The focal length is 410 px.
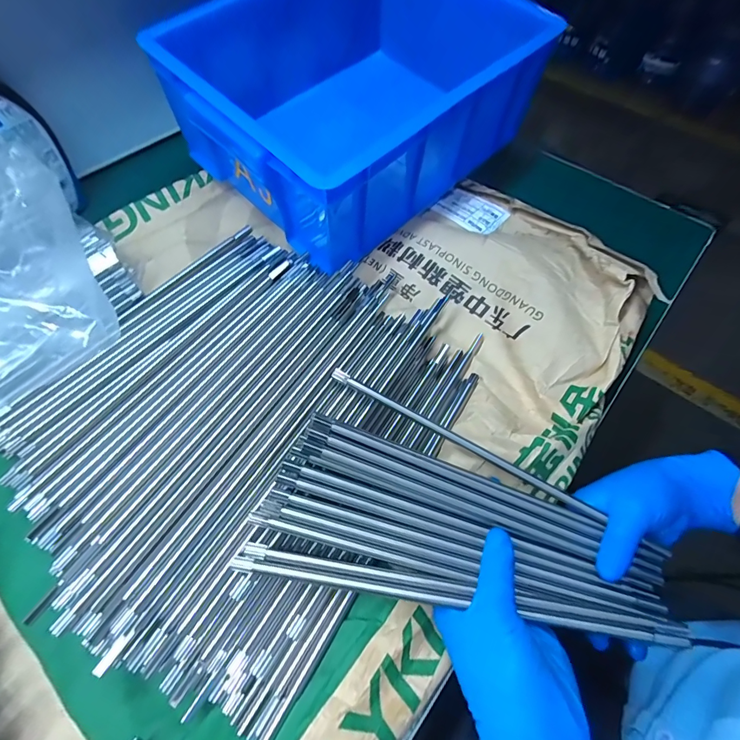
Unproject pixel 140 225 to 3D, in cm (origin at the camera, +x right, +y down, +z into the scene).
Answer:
(-25.5, -16.1, 45.9)

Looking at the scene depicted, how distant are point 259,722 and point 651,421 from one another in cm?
138.0

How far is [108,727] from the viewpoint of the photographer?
0.787 ft

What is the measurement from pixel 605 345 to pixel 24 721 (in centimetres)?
48.1

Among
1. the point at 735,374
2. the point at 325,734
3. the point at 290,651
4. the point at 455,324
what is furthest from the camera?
the point at 735,374

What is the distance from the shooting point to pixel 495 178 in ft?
1.993

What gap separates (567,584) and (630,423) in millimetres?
1206

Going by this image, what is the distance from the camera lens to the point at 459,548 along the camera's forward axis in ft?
0.882

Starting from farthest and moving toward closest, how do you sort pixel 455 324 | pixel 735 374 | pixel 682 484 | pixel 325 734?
pixel 735 374, pixel 455 324, pixel 682 484, pixel 325 734

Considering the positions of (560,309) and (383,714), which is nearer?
(383,714)

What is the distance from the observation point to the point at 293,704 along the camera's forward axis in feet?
0.777

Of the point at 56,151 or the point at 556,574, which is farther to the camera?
the point at 56,151

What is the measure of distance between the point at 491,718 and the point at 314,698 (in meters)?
0.098

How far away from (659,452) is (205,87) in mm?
1430

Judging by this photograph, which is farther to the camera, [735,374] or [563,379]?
[735,374]

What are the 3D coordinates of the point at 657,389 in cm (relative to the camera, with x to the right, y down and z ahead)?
(89.0, 6.1, 127.2)

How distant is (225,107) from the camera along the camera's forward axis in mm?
346

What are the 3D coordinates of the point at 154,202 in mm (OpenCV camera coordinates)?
(-243, -190, 465)

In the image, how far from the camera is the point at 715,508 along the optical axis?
1.050 ft

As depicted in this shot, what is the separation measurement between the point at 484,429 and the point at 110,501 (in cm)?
27.9

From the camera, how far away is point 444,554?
0.870 feet

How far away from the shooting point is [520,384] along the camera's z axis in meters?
0.361

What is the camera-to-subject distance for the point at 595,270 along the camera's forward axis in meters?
0.386
